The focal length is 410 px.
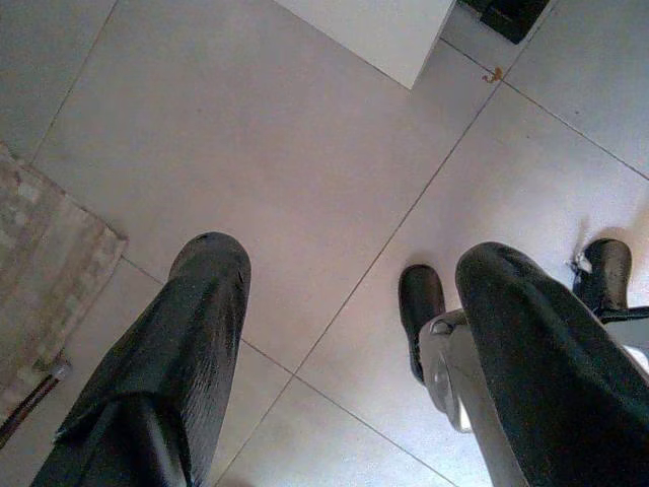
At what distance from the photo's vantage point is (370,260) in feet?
2.126

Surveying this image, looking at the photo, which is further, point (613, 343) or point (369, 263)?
point (369, 263)

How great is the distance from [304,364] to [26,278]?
496 millimetres

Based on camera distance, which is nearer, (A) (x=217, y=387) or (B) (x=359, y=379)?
(A) (x=217, y=387)

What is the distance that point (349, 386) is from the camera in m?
0.668

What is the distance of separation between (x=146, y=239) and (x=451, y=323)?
52.2 centimetres

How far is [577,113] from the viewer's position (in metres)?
0.604

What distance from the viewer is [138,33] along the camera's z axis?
25.65 inches

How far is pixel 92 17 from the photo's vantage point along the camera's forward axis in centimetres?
65.8

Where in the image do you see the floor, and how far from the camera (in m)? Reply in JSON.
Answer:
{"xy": [253, 151], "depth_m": 0.647}

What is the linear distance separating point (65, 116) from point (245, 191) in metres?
0.328

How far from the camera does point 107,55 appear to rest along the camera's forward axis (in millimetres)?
661

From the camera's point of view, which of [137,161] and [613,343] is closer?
[613,343]

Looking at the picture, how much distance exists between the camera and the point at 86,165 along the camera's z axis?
0.679 metres

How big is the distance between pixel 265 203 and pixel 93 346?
1.298ft

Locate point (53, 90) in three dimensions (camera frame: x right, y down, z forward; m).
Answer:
(-0.451, -0.249, 0.675)

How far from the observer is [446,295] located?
64.7cm

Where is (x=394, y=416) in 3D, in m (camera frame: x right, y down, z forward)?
(0.108, 0.282, 0.668)
